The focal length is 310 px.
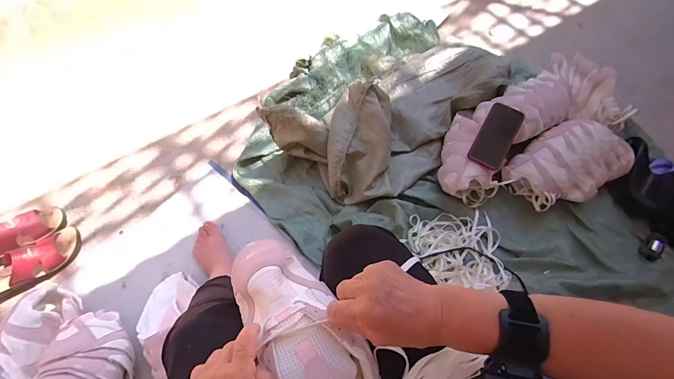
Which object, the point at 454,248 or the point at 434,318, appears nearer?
the point at 434,318

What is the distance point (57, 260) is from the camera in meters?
0.738

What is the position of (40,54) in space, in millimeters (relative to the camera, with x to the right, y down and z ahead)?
(-1039, -475, 1102)

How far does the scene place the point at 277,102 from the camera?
1002 millimetres

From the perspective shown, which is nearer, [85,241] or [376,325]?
[376,325]

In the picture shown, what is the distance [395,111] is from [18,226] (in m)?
0.997

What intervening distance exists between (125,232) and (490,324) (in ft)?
2.834

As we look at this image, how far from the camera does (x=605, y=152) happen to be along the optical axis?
0.858 meters

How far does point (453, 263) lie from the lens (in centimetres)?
78.7

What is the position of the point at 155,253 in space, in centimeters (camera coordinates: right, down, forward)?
(-45.3, 15.9, 78.3)

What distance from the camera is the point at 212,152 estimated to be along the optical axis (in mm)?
923

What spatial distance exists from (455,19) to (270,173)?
3.283 ft

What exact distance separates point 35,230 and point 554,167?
130.8cm

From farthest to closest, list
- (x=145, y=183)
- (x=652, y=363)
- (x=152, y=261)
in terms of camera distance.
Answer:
(x=145, y=183) → (x=152, y=261) → (x=652, y=363)

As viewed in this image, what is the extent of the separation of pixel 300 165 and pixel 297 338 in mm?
622

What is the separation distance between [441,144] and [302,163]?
1.331ft

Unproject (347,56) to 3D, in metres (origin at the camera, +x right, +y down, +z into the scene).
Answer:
(0.035, -0.454, 1.069)

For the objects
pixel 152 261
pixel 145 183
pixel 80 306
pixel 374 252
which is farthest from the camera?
pixel 145 183

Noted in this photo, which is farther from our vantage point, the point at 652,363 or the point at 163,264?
the point at 163,264

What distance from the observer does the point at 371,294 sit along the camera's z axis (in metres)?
0.284

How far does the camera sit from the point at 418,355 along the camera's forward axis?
33.9cm

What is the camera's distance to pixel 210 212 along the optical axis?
0.837 metres

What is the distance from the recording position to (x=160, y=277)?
763 millimetres
